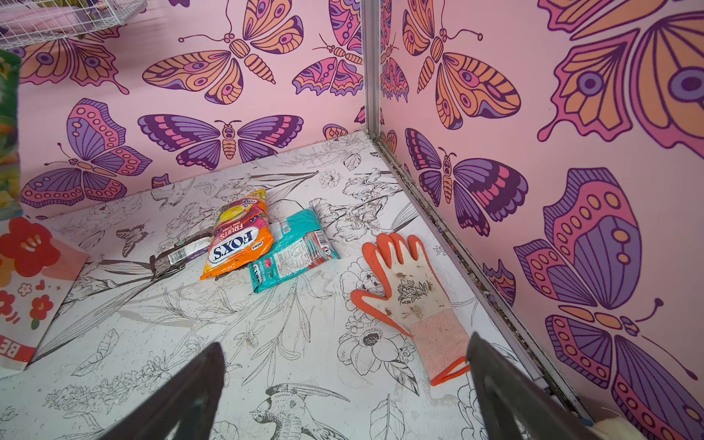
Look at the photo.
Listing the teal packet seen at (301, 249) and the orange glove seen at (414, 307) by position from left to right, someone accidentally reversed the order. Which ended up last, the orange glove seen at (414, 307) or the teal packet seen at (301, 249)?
the teal packet

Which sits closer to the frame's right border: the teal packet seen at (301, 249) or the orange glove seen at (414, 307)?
the orange glove

